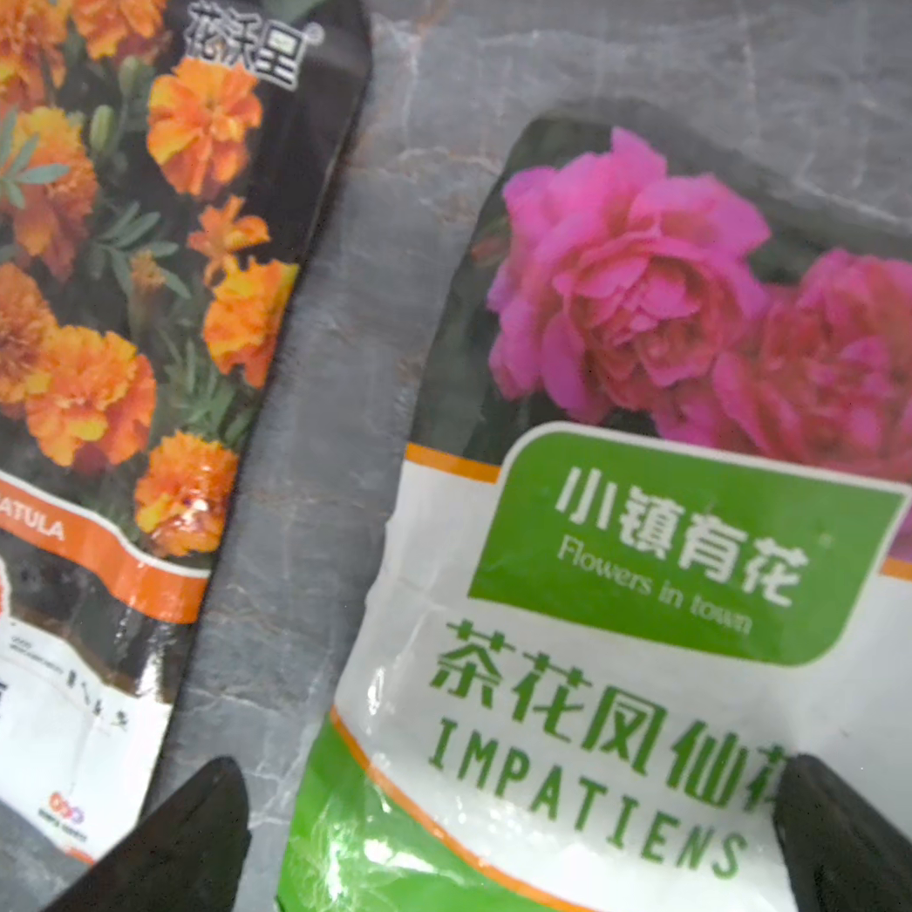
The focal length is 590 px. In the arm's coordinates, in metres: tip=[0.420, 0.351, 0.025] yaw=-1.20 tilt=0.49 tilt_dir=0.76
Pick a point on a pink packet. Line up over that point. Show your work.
Pink packet: at (692, 566)
Spot straight below the gripper: (519, 785)
Offset right in the picture ~ 0.026 m
Offset up in the picture ~ 0.035 m
Picture right, in the arm's axes = (cos(yaw), sin(yaw)) = (cos(-1.20), sin(-1.20)) = (0.362, -0.932)
Picture up, in the arm's axes = (-sin(yaw), cos(yaw)) = (0.932, 0.362)
Move = offset right * picture right + offset up * picture up = 0.026 * (0.362, -0.932) + 0.035 * (0.932, 0.362) = (0.042, -0.012) m
Goal = tip + move = (0.420, 0.351) + (0.042, -0.012) = (0.462, 0.339) m
Distance to move = sqrt(0.042**2 + (-0.012)**2) = 0.044 m
Lined up before the move (within 0.02 m)? 0.044 >= 0.02, so no
